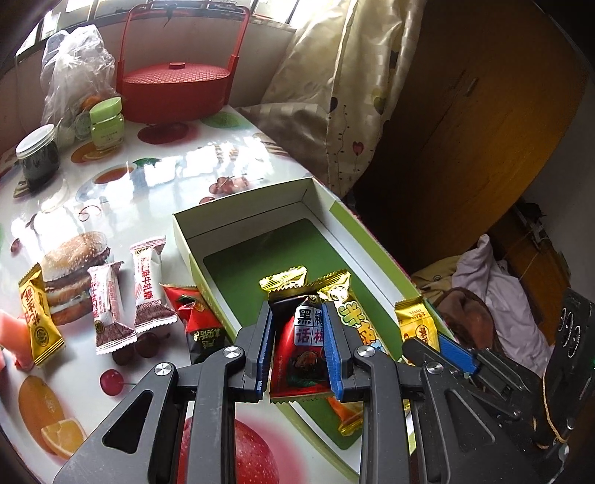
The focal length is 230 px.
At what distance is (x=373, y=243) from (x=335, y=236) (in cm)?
4.6

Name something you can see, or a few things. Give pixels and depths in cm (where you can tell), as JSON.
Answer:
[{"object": "plastic bag", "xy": [74, 70]}, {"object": "red lidded basket", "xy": [174, 89], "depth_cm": 24.7}, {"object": "wooden cabinet", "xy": [483, 111]}, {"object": "green open box", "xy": [260, 220], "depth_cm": 21.9}]

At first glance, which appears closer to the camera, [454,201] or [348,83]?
[348,83]

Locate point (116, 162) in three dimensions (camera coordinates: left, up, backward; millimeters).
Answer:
(223, 109, -205)

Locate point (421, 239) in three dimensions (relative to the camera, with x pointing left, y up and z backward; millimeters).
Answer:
(-527, 42, -853)

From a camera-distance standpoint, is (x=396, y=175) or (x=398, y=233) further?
(x=398, y=233)

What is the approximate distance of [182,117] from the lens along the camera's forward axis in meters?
0.295

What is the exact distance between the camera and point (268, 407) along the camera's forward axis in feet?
0.418

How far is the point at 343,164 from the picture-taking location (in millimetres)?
592

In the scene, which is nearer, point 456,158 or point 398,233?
point 456,158

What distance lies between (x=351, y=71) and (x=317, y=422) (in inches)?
26.97

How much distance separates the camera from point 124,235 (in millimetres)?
162

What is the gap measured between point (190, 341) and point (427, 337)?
169mm

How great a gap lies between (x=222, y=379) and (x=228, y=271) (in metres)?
0.120

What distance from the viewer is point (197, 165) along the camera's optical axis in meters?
0.244

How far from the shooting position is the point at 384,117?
52.6 cm

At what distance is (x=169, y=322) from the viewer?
126 millimetres

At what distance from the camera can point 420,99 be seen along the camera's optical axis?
0.580m
